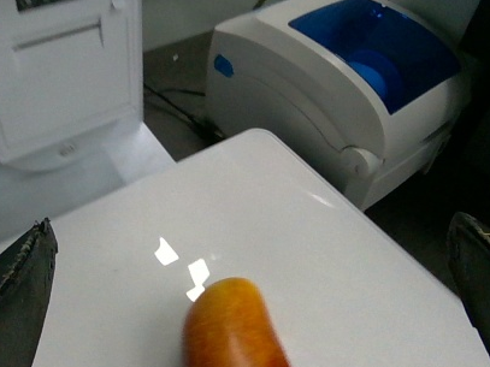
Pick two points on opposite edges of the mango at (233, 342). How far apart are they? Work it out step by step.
Actual span ≈ 5.4 cm
Edge pixels: (184, 346), (278, 339)
Apparent span = √((278 - 184)² + (346 - 339)²) = 94 px
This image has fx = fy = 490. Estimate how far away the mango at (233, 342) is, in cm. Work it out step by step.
Distance = focal length × actual span / apparent span = 490 × 5.4 / 94 = 28.1 cm
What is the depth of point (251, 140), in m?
0.473
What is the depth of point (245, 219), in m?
0.402
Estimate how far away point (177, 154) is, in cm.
57.2
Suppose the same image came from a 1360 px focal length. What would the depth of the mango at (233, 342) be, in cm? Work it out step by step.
Distance = focal length × actual span / apparent span = 1360 × 5.4 / 94 = 78.1 cm
